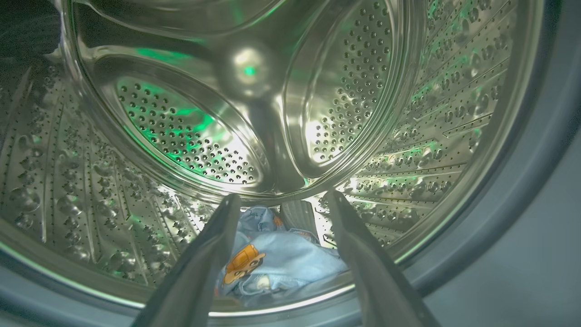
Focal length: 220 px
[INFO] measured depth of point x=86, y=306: 6.2 inches
